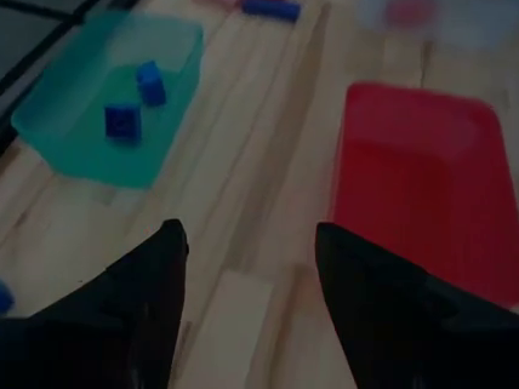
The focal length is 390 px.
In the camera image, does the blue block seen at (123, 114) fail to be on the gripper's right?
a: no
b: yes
b
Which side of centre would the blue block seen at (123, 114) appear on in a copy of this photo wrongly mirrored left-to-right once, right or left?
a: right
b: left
a
